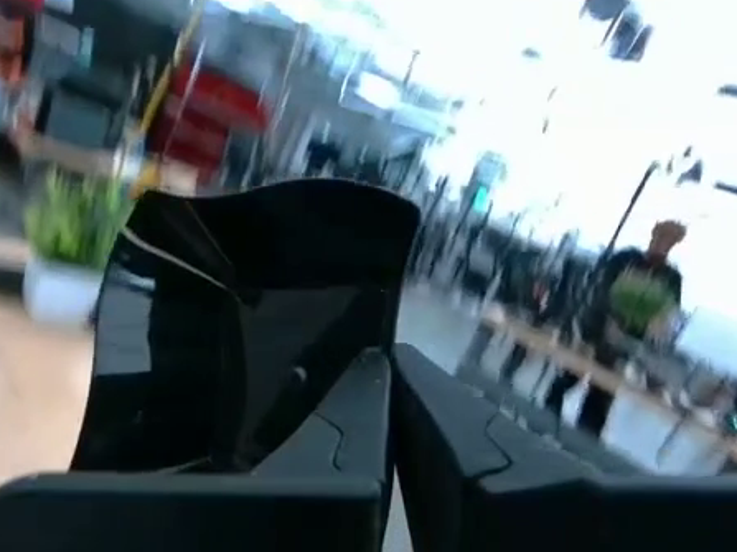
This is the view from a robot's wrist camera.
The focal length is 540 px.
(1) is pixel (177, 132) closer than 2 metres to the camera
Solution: no
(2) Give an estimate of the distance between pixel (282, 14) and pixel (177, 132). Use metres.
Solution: 1.21 metres or so.
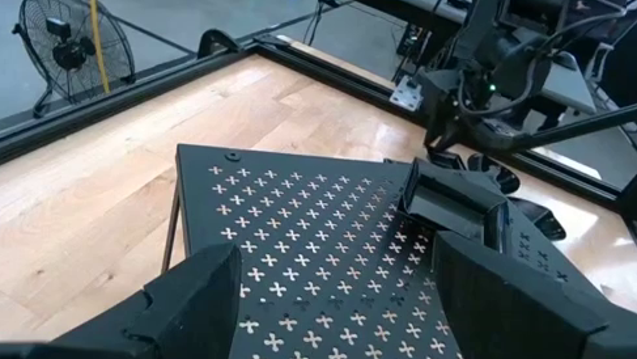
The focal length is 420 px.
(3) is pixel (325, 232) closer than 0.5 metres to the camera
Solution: yes
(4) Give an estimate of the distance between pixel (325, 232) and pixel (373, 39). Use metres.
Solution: 4.00 metres or so.
